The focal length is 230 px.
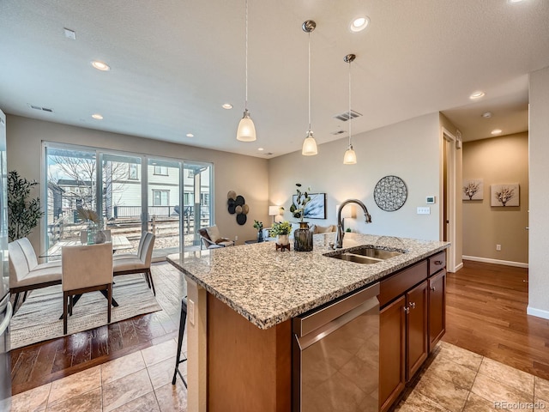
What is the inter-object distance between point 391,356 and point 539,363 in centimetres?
161

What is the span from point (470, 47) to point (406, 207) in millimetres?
2600

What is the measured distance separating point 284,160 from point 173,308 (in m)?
5.18

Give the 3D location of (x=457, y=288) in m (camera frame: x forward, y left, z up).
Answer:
(3.53, -2.82, -1.27)

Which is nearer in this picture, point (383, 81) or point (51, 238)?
point (383, 81)

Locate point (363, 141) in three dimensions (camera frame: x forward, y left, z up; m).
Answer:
(4.93, -1.91, 1.39)

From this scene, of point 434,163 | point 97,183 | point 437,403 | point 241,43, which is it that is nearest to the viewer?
point 437,403

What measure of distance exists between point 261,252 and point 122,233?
4.69 m

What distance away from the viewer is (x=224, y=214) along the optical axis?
6.61 m

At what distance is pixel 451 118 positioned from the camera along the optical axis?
4.13m

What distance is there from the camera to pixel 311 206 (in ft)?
20.3

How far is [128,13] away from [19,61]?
166 centimetres

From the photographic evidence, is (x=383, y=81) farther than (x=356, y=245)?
Yes

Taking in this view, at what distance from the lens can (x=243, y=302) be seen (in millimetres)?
864

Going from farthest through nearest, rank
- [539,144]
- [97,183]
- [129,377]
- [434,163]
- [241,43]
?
1. [97,183]
2. [434,163]
3. [539,144]
4. [241,43]
5. [129,377]

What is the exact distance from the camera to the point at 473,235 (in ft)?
17.5

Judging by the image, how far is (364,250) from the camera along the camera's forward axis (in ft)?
6.75

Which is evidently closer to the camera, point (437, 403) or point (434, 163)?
point (437, 403)

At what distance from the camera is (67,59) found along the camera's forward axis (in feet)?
7.98

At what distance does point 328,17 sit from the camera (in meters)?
1.89

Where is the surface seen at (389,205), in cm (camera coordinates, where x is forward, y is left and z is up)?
(448, -226, 1)

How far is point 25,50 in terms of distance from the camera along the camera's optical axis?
7.45 ft

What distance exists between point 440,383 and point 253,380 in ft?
5.41
